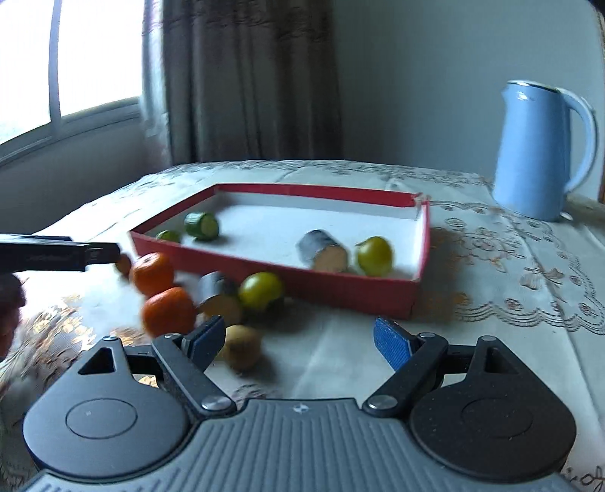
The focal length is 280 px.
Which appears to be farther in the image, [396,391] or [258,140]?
[258,140]

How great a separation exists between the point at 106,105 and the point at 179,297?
1.04 meters

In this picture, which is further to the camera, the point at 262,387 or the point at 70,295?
the point at 70,295

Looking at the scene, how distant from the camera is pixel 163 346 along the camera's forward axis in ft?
0.27

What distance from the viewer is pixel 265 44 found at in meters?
0.89

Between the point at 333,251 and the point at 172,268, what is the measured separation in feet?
0.48

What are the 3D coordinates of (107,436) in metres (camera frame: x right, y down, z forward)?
(-0.039, 0.037, 0.038)

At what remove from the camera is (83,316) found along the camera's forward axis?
209 mm

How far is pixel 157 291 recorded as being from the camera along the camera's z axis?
0.23m

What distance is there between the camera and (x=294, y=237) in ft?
1.06

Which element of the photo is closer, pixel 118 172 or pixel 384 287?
pixel 384 287

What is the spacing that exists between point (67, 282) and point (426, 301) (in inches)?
15.68

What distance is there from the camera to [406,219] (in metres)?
0.34

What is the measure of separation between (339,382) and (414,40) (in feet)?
4.30

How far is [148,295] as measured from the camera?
0.754 feet

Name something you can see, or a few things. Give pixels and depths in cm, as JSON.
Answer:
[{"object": "box", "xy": [340, 290], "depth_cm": 20.2}, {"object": "green fruit", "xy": [262, 290], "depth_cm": 19.8}, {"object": "small brown fruit", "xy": [242, 346], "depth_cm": 16.0}]

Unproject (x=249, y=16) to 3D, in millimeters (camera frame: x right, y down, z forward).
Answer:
(-198, -915, 799)

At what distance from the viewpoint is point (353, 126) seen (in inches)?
50.19
